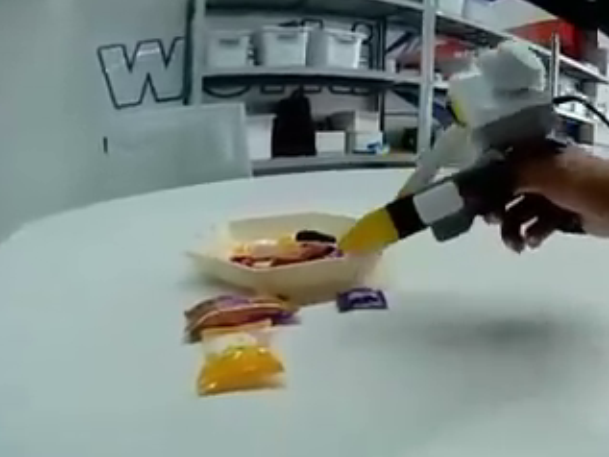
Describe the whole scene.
A hand holds a gripper device with a yellow tip over a pale tray of wrapped items on a white table. A few colourful packets lie on the table beside the tray. Behind it are a chair and shelves stacked with bins and boxes, with large lettering on the wall.
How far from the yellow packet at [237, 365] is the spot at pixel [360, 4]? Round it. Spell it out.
Two hundred ninety centimetres.
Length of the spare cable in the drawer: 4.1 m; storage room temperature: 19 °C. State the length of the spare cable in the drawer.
4.1 m
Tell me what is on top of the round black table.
The table is white, not black, and it holds a tray and some small packets.
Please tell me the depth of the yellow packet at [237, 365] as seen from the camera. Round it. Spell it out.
Twenty-three centimetres.
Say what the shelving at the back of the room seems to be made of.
The shelving seems to be made of metal.
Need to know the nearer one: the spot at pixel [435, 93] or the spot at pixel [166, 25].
The spot at pixel [166, 25].
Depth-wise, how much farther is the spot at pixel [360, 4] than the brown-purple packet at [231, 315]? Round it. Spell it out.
Two hundred twenty-seven centimetres.
